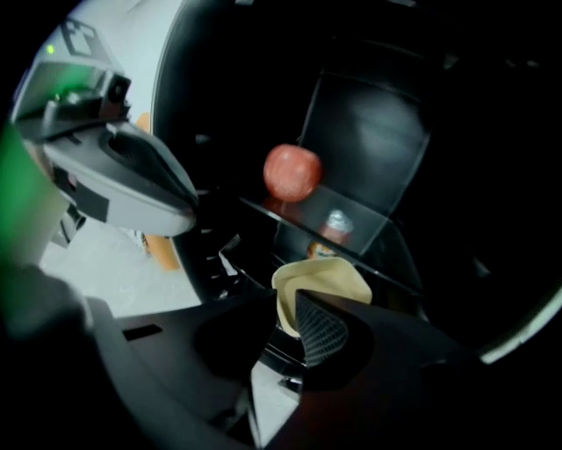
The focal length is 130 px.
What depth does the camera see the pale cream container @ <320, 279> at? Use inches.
Roughly 9.8 in from the viewpoint.
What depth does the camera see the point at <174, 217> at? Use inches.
Roughly 2.6 in from the viewpoint.
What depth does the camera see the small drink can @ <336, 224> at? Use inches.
Roughly 8.7 in from the viewpoint.
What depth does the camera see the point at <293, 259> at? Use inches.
Roughly 17.8 in from the viewpoint.
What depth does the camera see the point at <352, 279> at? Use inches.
Roughly 9.2 in from the viewpoint.
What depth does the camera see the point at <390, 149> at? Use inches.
Roughly 8.4 in from the viewpoint.
